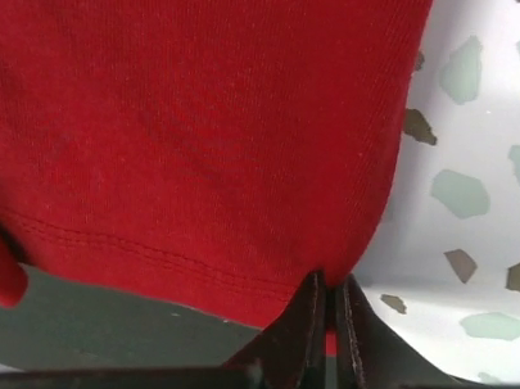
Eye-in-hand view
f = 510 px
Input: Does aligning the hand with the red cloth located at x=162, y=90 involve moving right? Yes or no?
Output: No
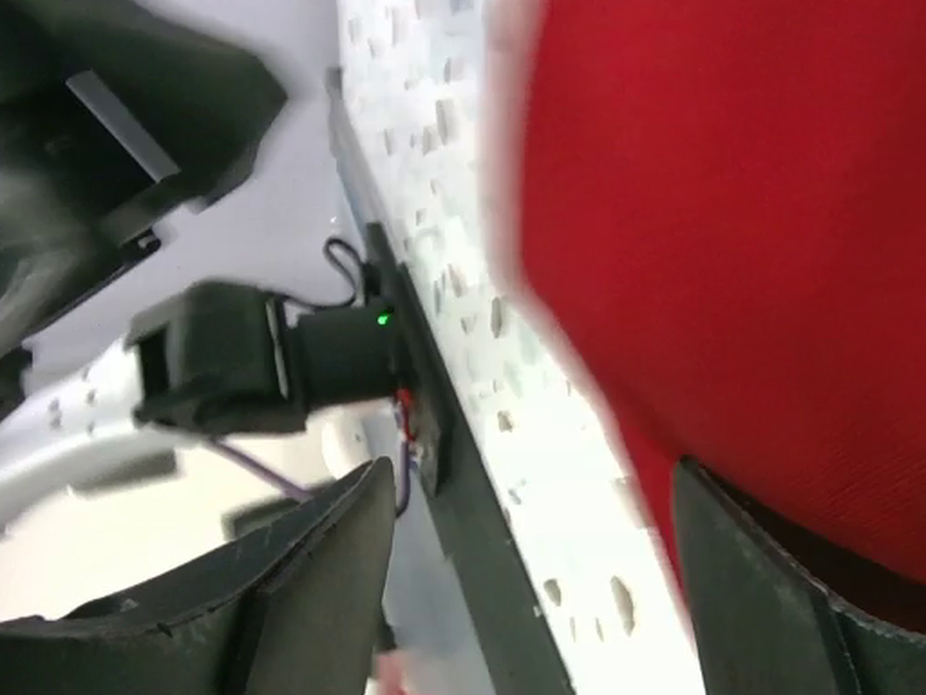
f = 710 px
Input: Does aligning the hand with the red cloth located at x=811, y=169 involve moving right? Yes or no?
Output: Yes
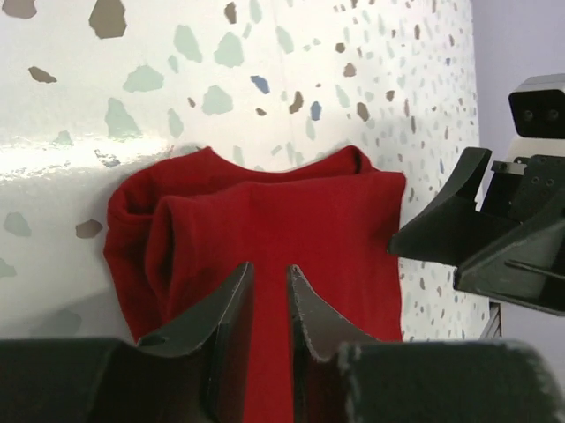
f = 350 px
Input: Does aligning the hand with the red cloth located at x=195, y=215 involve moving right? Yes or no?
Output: No
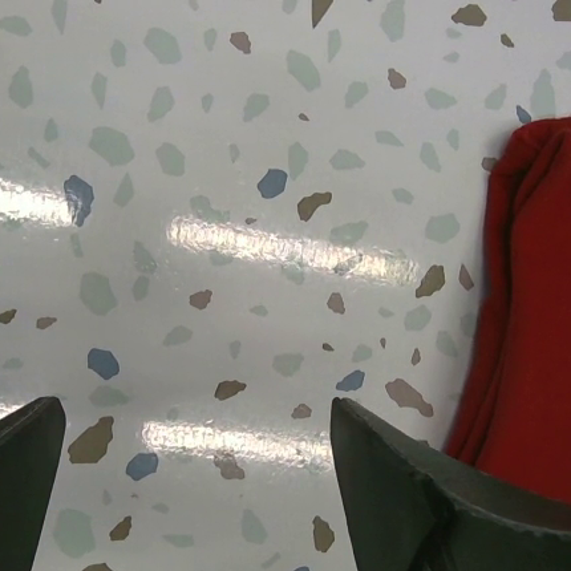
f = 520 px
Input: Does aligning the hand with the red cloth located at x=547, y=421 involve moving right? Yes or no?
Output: Yes
